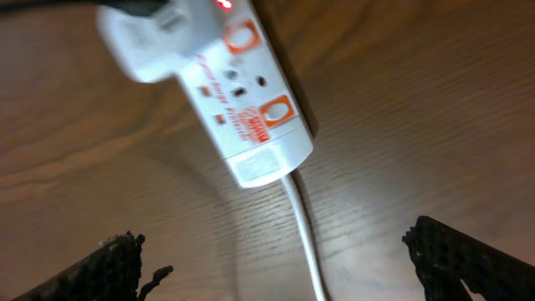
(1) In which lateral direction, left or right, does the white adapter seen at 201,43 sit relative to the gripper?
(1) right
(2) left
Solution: (2) left
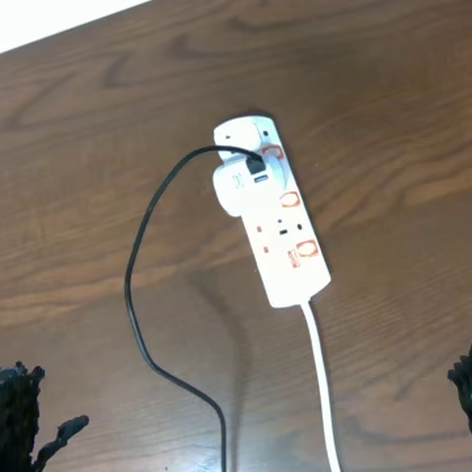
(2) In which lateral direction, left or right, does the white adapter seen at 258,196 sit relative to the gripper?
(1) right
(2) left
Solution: (1) right
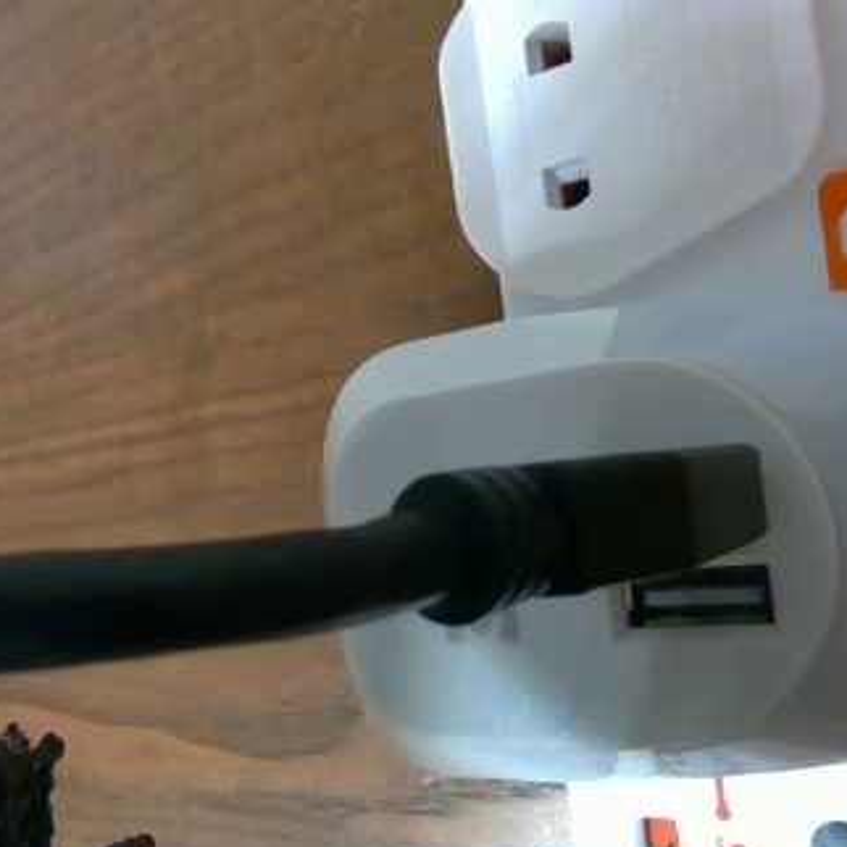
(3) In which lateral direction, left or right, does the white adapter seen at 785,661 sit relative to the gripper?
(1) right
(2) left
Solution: (1) right
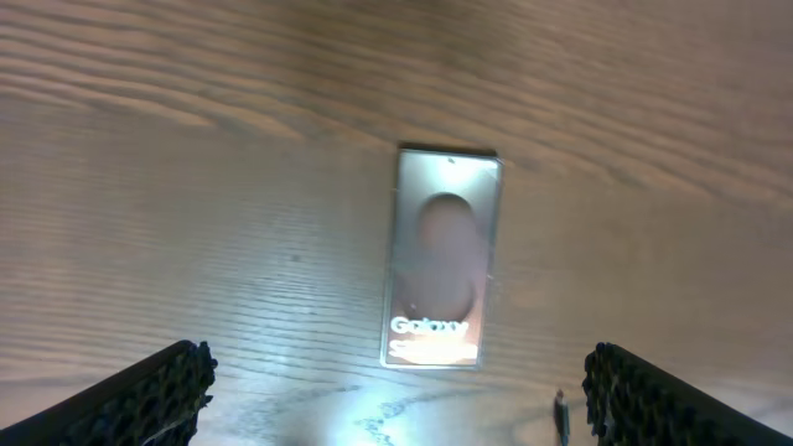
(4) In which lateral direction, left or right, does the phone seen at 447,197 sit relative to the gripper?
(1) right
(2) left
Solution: (1) right
